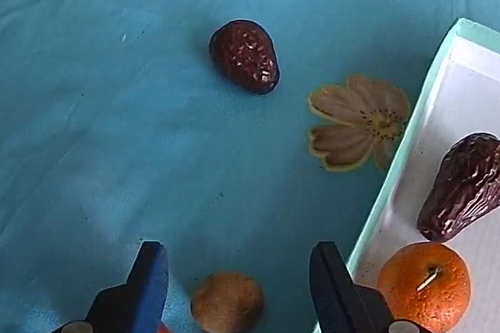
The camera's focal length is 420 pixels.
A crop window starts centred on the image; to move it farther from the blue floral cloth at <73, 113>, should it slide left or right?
right
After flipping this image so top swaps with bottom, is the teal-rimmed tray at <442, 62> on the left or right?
right
